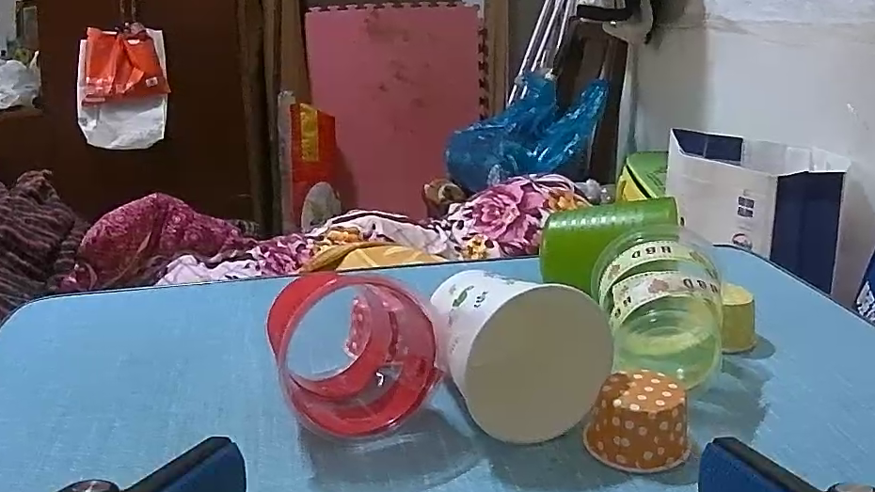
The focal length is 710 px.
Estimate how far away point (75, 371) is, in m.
0.358
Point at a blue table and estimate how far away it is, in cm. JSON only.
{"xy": [113, 368], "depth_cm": 36.5}
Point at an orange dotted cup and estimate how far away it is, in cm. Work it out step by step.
Pixel: (641, 420)
Edges: (587, 421), (688, 421)
Size in the image = 688 - 587 = 101 px
Real size ~ 4.4 cm
Depth = focal length * real size / size in the image = 710 * 4.4 / 101 = 30.9 cm
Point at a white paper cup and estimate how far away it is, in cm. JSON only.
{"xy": [526, 359], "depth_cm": 29.6}
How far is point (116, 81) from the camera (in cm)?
202.1
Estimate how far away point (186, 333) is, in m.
0.410
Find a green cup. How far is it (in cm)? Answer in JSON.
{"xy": [601, 233], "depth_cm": 42.2}
